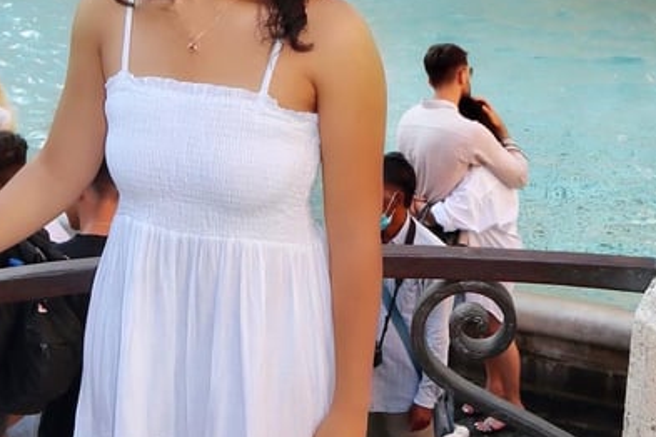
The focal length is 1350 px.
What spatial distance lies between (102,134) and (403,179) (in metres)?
1.76

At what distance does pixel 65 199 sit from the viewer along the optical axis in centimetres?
225

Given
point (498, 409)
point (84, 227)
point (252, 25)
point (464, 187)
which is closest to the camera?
point (252, 25)

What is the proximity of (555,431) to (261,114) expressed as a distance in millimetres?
842

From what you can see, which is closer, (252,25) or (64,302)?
(252,25)

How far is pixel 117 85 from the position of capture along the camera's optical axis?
203cm

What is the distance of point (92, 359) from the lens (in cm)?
213

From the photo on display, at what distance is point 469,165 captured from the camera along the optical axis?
4844 mm

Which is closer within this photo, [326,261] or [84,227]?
[326,261]

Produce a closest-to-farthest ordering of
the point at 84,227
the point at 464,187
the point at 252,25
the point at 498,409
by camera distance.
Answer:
the point at 252,25 < the point at 498,409 < the point at 84,227 < the point at 464,187

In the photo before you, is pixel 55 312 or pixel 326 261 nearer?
pixel 326 261

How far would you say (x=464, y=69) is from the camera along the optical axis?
4939mm

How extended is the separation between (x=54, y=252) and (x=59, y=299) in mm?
404

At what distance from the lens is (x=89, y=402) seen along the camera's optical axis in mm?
2157

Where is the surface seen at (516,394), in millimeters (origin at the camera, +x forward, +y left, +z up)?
(4711, -651, -606)

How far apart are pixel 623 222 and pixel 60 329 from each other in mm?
5545

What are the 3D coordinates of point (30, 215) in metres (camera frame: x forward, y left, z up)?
(2.25, 0.50, 0.00)

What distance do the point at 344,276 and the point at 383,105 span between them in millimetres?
257

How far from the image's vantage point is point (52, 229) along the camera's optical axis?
14.3 feet

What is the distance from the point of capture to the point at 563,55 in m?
11.0

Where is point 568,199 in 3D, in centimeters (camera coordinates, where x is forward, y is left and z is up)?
(802, -142, 12)

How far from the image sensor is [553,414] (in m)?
5.13

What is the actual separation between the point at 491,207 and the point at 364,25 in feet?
9.67
